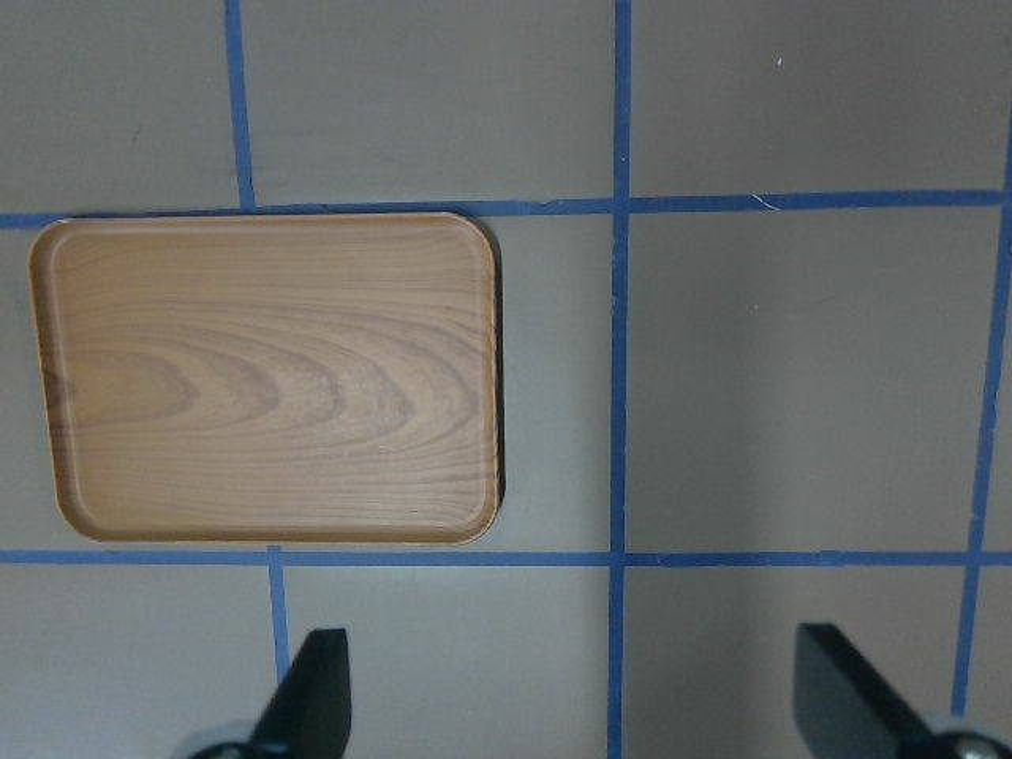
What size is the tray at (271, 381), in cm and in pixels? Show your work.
True size ~ 31.6 cm
Edge pixels: (43, 383), (498, 378)
Apparent size = sqrt((498 - 43)**2 + (383 - 378)**2) = 455 px
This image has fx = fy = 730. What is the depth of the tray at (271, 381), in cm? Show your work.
Distance from the camera = focal length * true size / apparent size = 730 * 31.6 / 455 = 50.7 cm
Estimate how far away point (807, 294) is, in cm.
47.6
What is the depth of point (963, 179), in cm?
45.9
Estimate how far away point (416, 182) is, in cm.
47.5
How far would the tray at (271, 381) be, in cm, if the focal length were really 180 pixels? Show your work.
Distance from the camera = focal length * true size / apparent size = 180 * 31.6 / 455 = 12.5 cm
